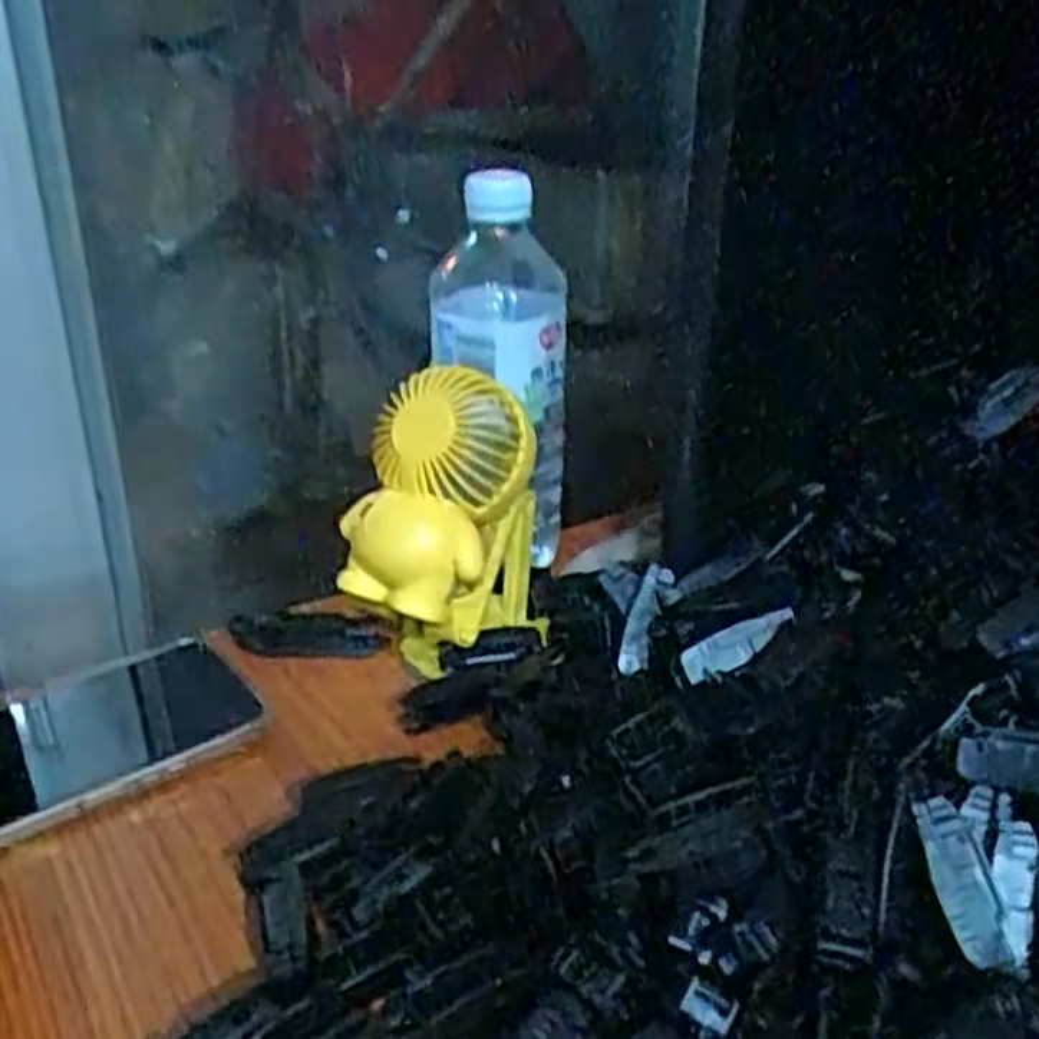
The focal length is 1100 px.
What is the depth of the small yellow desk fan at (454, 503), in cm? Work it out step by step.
Opposite edges: (422, 369), (442, 675)
True span ≈ 13.5 cm
Apparent span = sqrt((442 - 422)^2 + (675 - 369)^2) = 307 px
Distance = focal length * true span / apparent span = 1100 * 13.5 / 307 = 48.4 cm
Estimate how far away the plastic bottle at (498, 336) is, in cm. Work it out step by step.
Opposite edges: (531, 185), (531, 564)
True span ≈ 19.7 cm
Apparent span = 564 - 185 = 379 px
Distance = focal length * true span / apparent span = 1100 * 19.7 / 379 = 57.2 cm
